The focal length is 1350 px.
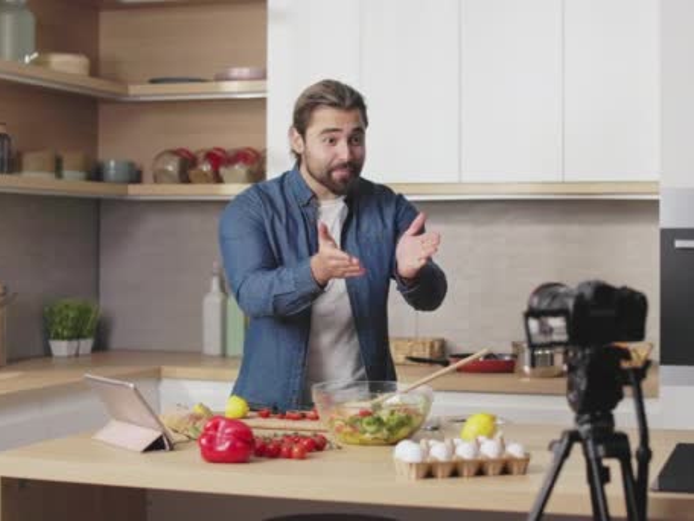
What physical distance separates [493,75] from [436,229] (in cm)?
71

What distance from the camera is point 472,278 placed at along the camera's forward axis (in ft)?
15.7

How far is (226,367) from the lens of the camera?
4415 millimetres

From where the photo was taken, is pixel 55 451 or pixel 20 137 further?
pixel 20 137

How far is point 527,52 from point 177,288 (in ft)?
5.53

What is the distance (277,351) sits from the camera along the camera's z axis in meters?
3.40

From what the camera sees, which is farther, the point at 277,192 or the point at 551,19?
the point at 551,19

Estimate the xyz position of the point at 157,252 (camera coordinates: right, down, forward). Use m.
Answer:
(-0.73, -0.03, 5.18)

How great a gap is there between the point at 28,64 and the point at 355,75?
3.43ft

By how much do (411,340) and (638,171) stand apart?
96 cm

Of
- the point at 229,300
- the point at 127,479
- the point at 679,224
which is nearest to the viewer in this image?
the point at 127,479

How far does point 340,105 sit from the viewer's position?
334 cm

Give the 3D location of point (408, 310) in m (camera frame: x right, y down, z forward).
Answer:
(0.22, 0.18, 4.82)

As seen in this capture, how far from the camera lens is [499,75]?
4.31m

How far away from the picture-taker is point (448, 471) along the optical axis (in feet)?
7.60

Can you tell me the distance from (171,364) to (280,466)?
2138mm

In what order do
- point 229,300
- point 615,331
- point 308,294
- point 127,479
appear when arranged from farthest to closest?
1. point 229,300
2. point 308,294
3. point 127,479
4. point 615,331

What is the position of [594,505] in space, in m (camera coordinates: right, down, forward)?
(0.35, 0.35, 1.91)

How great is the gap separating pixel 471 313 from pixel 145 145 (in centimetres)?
141

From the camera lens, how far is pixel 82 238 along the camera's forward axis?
202 inches

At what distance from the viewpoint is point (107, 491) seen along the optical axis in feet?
9.73

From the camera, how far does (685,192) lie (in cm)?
400
